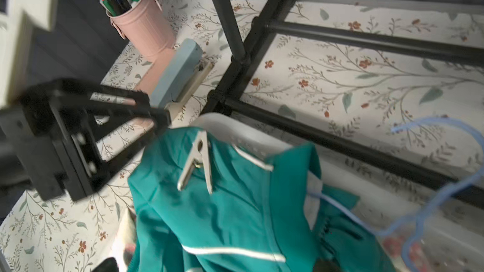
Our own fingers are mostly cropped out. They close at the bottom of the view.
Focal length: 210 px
Horizontally, the grey clothespin at pixel column 197, row 163 is offset from the gripper to the left.
The approach depth from the fingertips to the grey clothespin at pixel column 197, row 163 is about 4.4 in.
